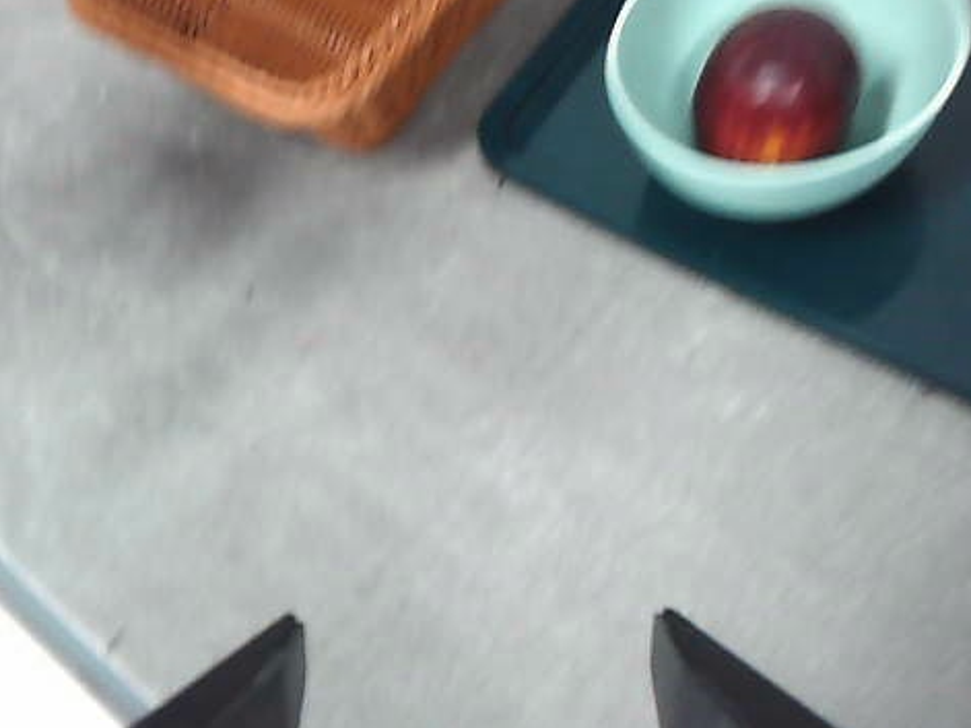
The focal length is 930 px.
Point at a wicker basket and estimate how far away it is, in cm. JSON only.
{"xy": [297, 19], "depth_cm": 47.1}
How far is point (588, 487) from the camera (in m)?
0.339
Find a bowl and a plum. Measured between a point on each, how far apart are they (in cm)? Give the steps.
Bowl: pixel (788, 163), depth: about 32.8 cm
Plum: pixel (776, 83), depth: about 31.9 cm
Gap in the image plane: about 2.6 cm
Depth gap = 32.8 - 31.9 = 0.9 cm
Straight-line distance = sqrt(gap in the image plane^2 + depth gap^2) = sqrt(2.6^2 + 0.9^2) = 2.8 cm
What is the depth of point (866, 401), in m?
0.326
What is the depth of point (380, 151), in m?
0.431
